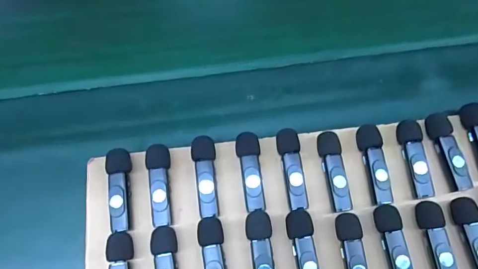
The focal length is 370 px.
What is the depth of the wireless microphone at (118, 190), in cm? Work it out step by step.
Edges: (118, 148), (118, 232)
True size across the line of sight: about 6.5 cm
Size in the image = 232 - 148 = 84 px
Distance from the camera = focal length * true size / size in the image = 370 * 6.5 / 84 = 28.6 cm
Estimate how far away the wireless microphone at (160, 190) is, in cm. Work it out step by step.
Edges: (157, 144), (159, 226)
True size across the line of sight: about 6.5 cm
Size in the image = sqrt((159 - 157)^2 + (226 - 144)^2) = 82 px
Distance from the camera = focal length * true size / size in the image = 370 * 6.5 / 82 = 29.3 cm
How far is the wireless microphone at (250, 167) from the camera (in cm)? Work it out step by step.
Edges: (246, 132), (253, 211)
True size across the line of sight: about 6.4 cm
Size in the image = sqrt((253 - 246)^2 + (211 - 132)^2) = 79 px
Distance from the camera = focal length * true size / size in the image = 370 * 6.4 / 79 = 30.0 cm
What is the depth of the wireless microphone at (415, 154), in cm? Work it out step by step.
Edges: (406, 119), (422, 198)
True size across the line of sight: about 6.5 cm
Size in the image = sqrt((422 - 406)^2 + (198 - 119)^2) = 81 px
Distance from the camera = focal length * true size / size in the image = 370 * 6.5 / 81 = 29.7 cm
